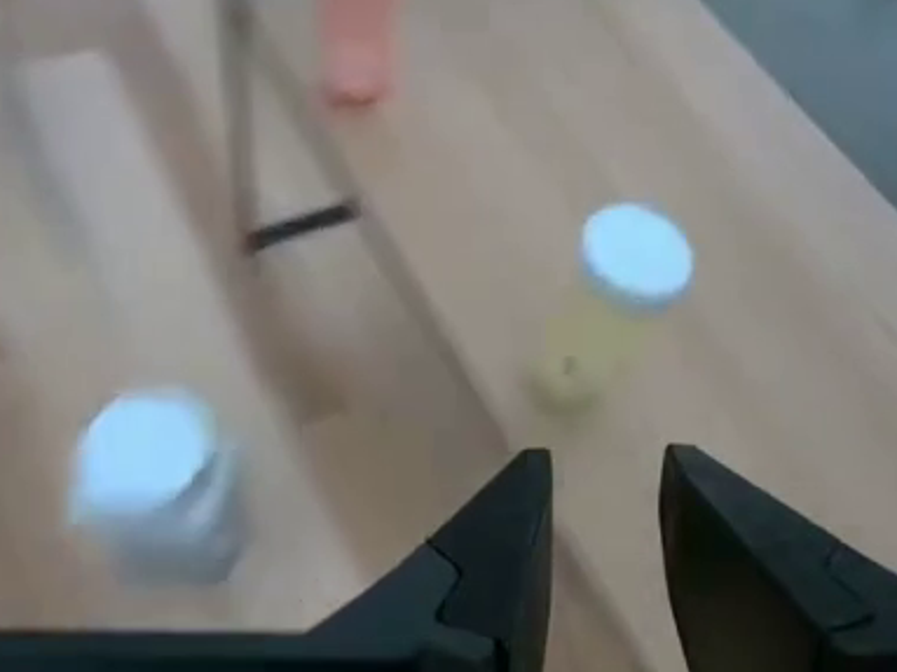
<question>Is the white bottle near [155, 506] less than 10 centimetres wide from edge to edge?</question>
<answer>Yes.</answer>
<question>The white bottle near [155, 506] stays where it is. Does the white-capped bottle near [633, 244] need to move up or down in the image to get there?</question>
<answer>Down.</answer>
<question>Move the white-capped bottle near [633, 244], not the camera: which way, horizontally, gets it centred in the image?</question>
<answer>Left.</answer>
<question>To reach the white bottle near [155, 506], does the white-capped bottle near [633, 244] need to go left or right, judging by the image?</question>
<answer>Left.</answer>
